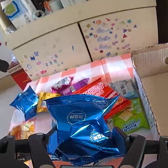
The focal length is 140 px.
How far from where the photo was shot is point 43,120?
1.114ft

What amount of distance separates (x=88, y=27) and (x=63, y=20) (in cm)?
8.2

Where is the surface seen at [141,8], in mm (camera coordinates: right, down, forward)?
(180, -245, 359)

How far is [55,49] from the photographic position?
45.6cm

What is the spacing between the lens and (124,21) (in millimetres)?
393

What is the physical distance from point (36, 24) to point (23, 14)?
6.8 cm

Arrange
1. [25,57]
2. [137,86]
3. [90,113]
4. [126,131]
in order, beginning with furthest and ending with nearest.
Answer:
1. [25,57]
2. [137,86]
3. [126,131]
4. [90,113]

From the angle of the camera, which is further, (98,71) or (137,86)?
(98,71)

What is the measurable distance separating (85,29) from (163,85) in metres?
0.282

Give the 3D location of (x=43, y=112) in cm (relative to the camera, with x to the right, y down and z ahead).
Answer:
(-11.4, 7.8, 36.2)

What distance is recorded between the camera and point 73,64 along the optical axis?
19.61 inches

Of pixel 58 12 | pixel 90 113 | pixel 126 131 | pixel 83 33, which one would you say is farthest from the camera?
pixel 83 33

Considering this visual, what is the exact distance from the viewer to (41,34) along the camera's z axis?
1.357ft

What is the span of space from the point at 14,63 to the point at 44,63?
1.151ft

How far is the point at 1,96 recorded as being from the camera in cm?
110.3

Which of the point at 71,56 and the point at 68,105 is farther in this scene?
the point at 71,56

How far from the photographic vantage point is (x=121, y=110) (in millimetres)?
269

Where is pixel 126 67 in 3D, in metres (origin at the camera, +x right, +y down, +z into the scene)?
(0.128, -0.051, 0.394)

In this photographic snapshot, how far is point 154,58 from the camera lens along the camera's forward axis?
28.0 cm

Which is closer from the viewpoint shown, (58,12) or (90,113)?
(90,113)

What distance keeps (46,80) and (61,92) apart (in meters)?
0.160

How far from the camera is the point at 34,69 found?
506mm

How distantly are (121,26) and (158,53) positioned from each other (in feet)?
0.602
